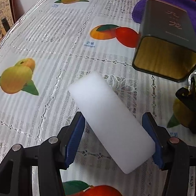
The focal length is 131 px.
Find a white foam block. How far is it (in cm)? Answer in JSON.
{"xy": [110, 120], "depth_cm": 8.4}
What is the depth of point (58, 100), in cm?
14.1
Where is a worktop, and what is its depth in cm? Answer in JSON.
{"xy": [47, 53], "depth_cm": 17.7}
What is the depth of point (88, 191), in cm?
9.4
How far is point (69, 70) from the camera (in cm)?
16.5
